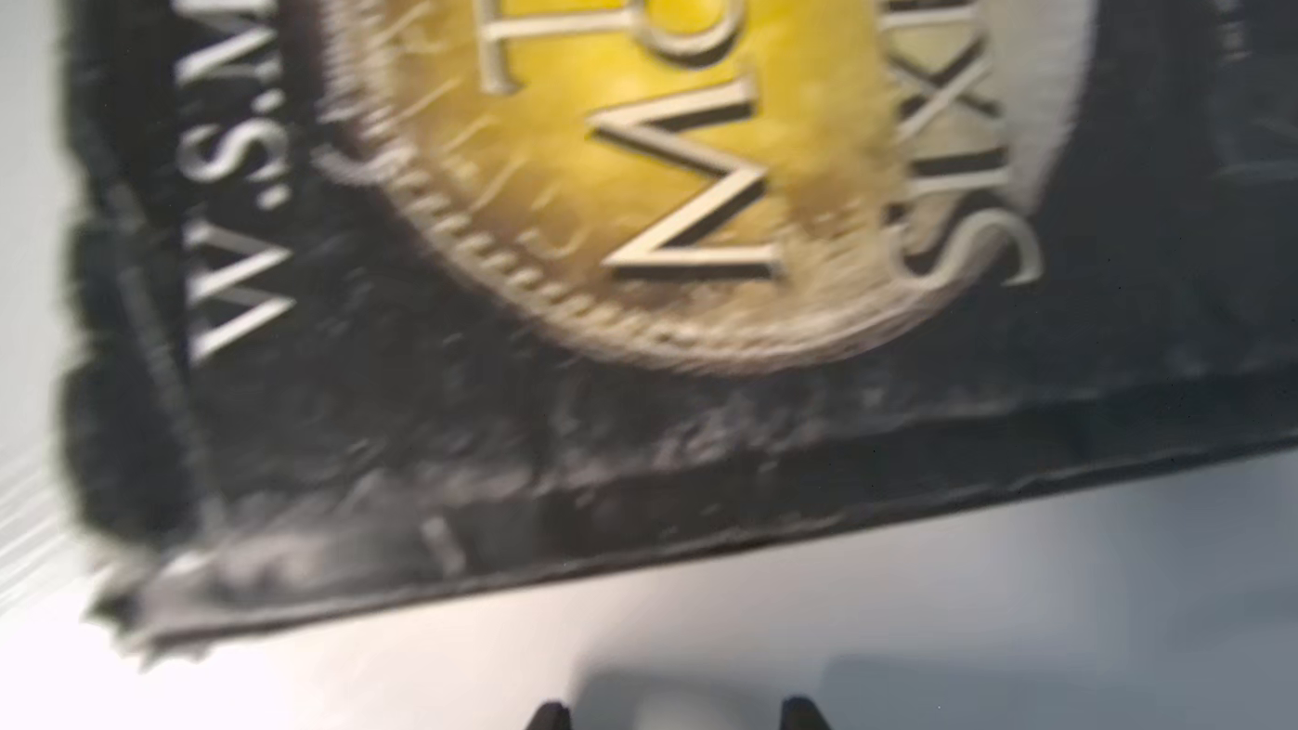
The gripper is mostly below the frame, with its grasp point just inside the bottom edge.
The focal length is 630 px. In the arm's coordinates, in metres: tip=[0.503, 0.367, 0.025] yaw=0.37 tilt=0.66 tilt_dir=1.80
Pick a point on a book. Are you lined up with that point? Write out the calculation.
Book: at (629, 175)
Spot straight below the gripper: (659, 713)
Offset right in the picture ≈ -0.007 m
Offset up in the picture ≈ 0.075 m
Picture right, in the arm's axes = (cos(yaw), sin(yaw)) = (cos(0.37), sin(0.37)) = (0.932, 0.362)
Picture up, in the arm's axes = (-sin(yaw), cos(yaw)) = (-0.362, 0.932)
Move = offset right × picture right + offset up × picture up = -0.007 × (0.932, 0.362) + 0.075 × (-0.362, 0.932) = (-0.034, 0.067) m
Goal = tip + move = (0.503, 0.367) + (-0.034, 0.067) = (0.469, 0.434) m
Length of the move = √((-0.034)² + 0.067²) = 0.075 m
Lined up (within 0.02 m)? 0.075 ≥ 0.02, so no
